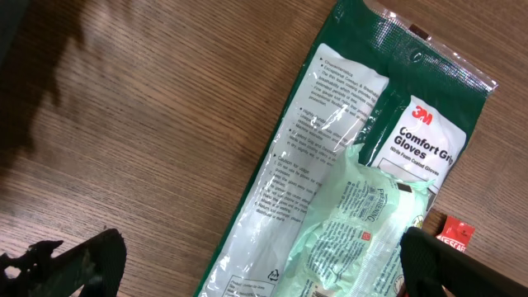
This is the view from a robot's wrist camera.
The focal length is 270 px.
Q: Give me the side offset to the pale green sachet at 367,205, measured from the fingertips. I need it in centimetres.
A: right: 5.8 centimetres
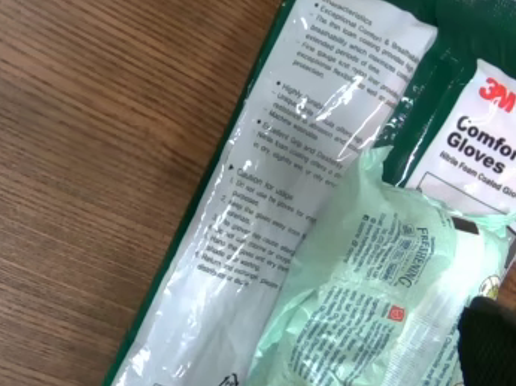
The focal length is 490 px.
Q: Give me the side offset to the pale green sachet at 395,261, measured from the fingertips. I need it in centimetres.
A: right: 5.7 centimetres
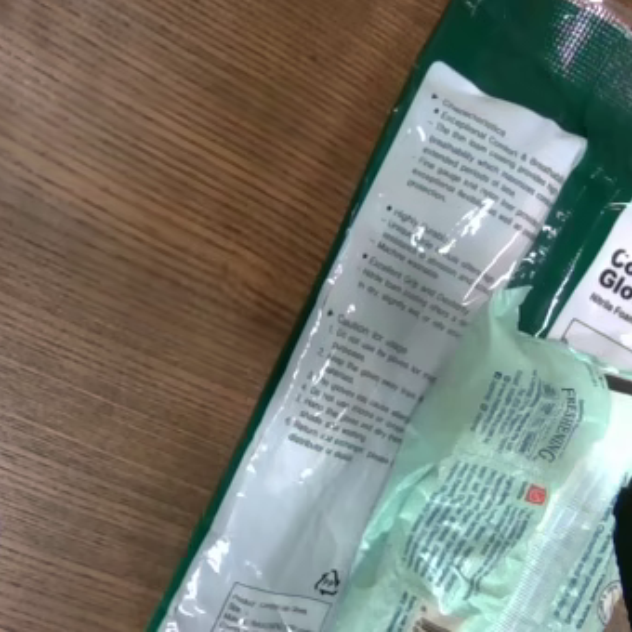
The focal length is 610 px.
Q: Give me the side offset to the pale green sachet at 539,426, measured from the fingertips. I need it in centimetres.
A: right: 5.8 centimetres
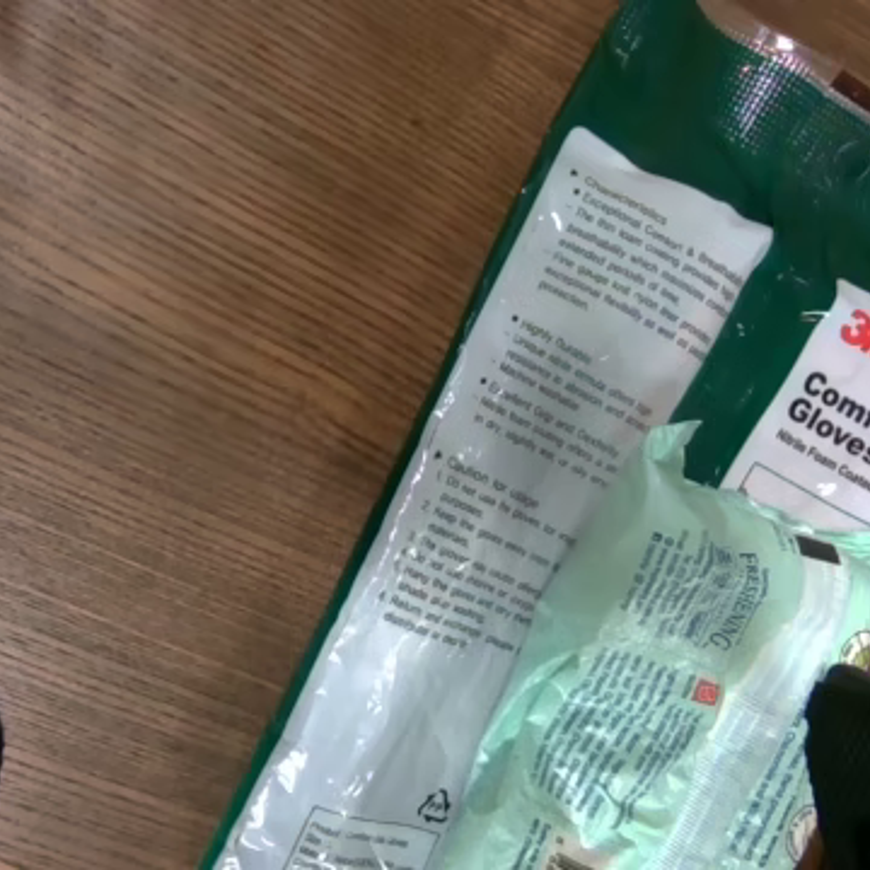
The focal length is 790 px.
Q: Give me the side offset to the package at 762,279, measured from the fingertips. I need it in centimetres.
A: right: 8.2 centimetres
